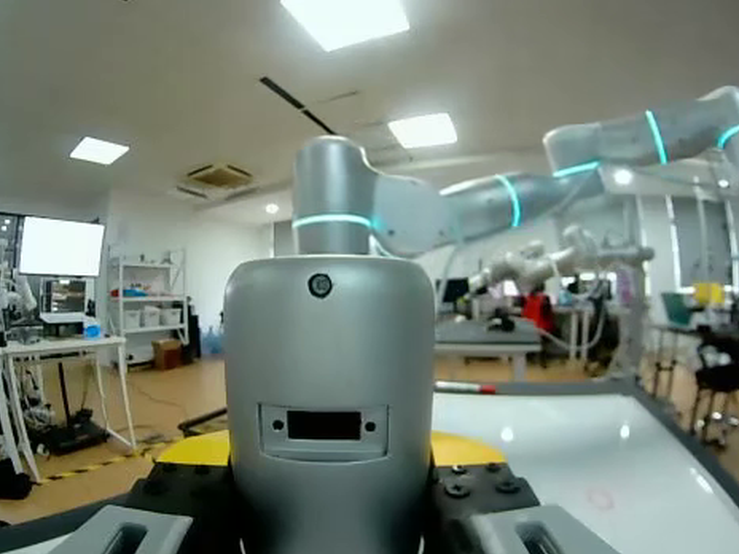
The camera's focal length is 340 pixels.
The range from the camera to the spot at pixel column 282, row 230 is 19.5ft.
Seen from the camera, the spot at pixel column 599, row 366 lies at a depth of 11.2ft.
The actual distance between the spot at pixel column 328, row 230 and the spot at pixel column 282, row 230 is close to 19.1ft.
Along the viewing axis, the spot at pixel column 580, row 335 lies beyond the spot at pixel column 255, row 113 by 4.5ft.
In camera coordinates, the spot at pixel column 328, row 230 has a depth of 1.3ft.
The distance from the camera to the spot at pixel column 301, row 210 is 1.3ft.
